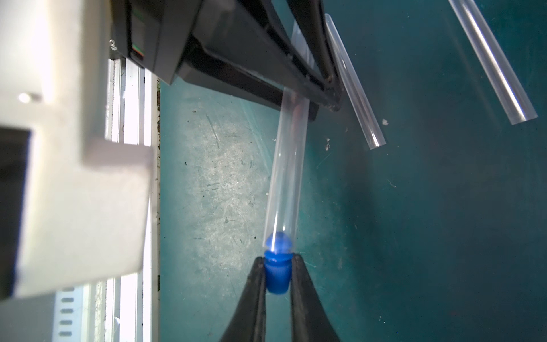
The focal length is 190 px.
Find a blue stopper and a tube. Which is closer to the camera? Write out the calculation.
Blue stopper: at (276, 259), depth ≈ 8.6 cm
Tube: at (354, 88), depth ≈ 20.9 cm
Comparison: 8.6 < 20.9
Closer: blue stopper
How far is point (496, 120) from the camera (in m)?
0.182
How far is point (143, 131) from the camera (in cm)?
24.5
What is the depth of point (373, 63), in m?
0.209
